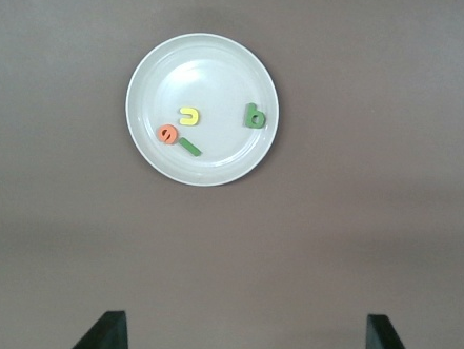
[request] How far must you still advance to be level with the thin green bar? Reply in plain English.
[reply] Still 15.9 inches.
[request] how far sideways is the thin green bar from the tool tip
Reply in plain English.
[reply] 4.4 inches left.
